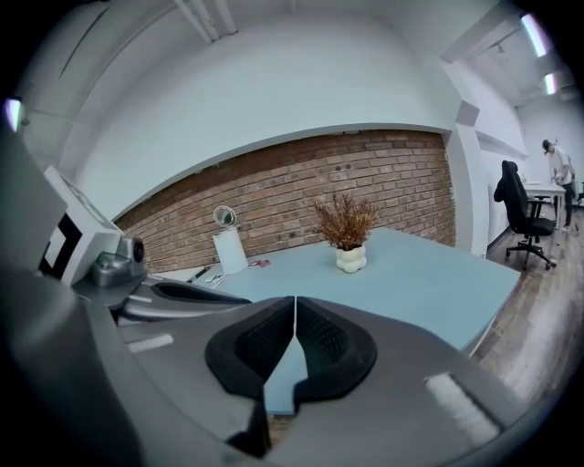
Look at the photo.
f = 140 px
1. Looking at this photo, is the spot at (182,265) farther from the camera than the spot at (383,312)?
yes
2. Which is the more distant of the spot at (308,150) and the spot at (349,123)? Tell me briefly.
Looks like the spot at (308,150).
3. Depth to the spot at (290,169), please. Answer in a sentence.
That's 816 millimetres.
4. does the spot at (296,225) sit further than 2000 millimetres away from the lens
no
